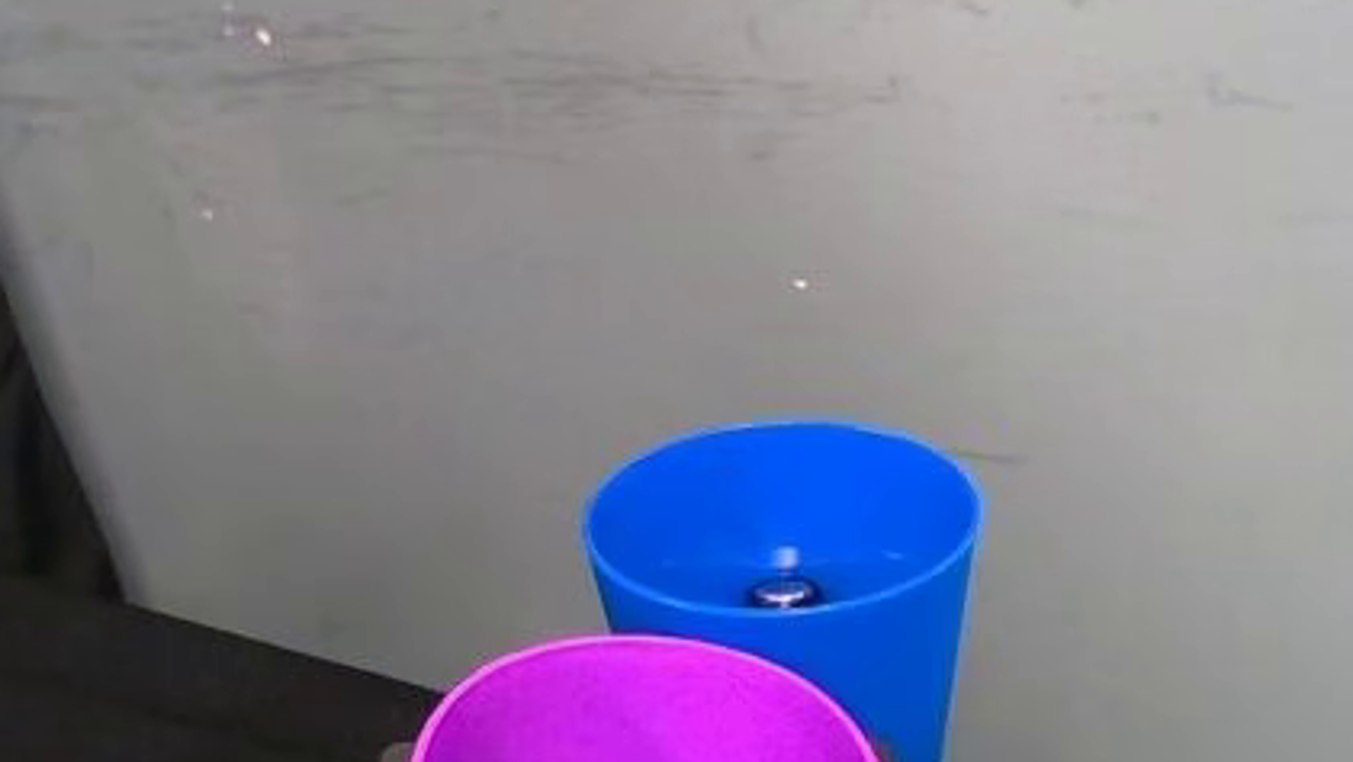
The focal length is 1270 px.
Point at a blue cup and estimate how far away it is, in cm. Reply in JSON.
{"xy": [792, 544], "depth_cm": 23.5}
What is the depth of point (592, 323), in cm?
72.9
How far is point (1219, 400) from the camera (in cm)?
57.2
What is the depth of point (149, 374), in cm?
95.5
